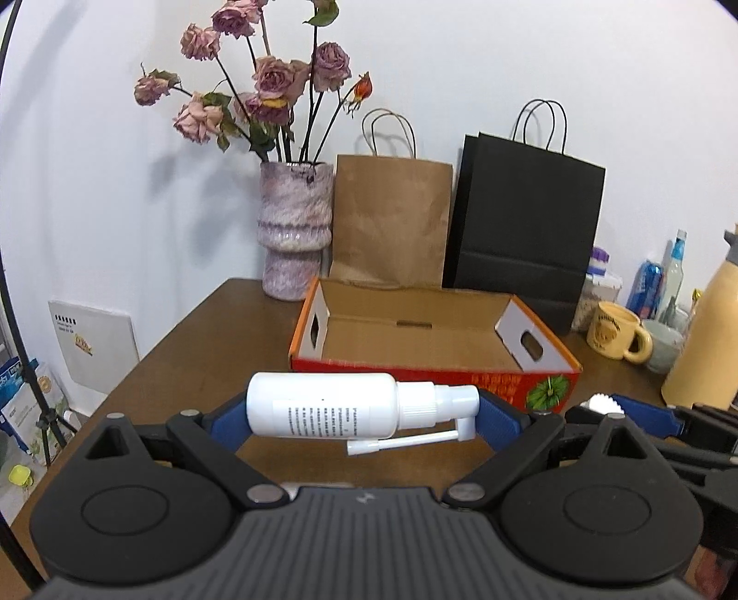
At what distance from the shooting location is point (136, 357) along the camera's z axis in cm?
82.9

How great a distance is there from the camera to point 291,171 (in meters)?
0.495

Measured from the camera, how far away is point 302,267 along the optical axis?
58.9cm

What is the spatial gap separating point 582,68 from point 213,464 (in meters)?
0.823

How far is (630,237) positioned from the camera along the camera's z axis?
61.8 cm

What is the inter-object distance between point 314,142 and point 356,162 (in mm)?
101

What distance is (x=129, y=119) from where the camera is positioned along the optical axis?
57.0 cm

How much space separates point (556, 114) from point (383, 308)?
0.523 m

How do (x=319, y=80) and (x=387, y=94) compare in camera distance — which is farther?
(x=387, y=94)

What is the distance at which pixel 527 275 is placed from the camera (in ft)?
1.824

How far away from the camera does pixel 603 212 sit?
60.4 cm

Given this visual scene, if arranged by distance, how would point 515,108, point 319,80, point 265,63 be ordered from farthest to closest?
point 515,108 → point 319,80 → point 265,63

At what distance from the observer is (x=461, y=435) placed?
13.7 centimetres

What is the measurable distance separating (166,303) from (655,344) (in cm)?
107.3

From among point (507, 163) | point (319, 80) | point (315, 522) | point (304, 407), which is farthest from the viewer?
point (507, 163)

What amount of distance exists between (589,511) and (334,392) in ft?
0.325

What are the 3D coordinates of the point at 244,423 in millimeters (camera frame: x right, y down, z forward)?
(-47, 45, 122)

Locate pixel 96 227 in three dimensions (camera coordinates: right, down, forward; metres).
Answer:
(-0.714, -0.213, 0.682)

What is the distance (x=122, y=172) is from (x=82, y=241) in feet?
0.859

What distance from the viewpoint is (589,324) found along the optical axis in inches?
23.24

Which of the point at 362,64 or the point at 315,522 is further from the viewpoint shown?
the point at 362,64

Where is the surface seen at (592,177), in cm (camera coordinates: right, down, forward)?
(39.3, -22.9, 47.7)

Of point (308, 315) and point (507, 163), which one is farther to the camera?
point (507, 163)
